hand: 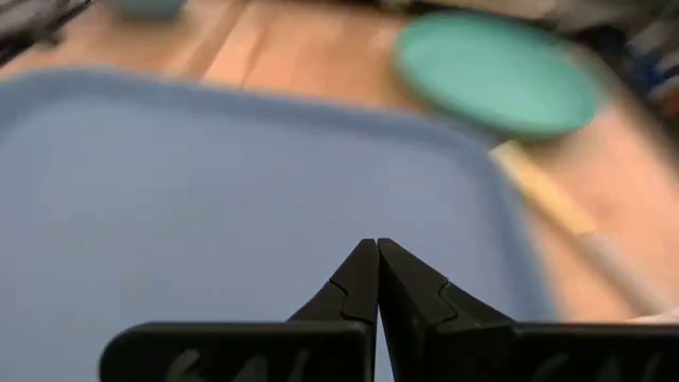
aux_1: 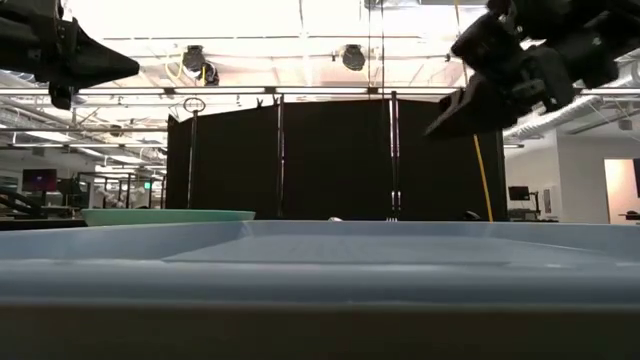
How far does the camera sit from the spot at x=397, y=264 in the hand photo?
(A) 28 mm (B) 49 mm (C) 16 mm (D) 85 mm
(D) 85 mm
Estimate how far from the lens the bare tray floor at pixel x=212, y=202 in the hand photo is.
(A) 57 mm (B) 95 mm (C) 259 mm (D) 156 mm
(C) 259 mm
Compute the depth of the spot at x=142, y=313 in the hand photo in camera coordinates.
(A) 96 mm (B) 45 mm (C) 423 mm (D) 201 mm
(D) 201 mm
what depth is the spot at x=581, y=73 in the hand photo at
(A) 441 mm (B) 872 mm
(A) 441 mm
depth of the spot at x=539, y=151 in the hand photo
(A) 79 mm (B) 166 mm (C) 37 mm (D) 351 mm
(D) 351 mm
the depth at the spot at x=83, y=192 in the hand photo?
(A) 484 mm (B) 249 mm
(B) 249 mm
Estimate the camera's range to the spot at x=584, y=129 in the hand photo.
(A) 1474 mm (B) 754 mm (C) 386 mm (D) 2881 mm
(C) 386 mm
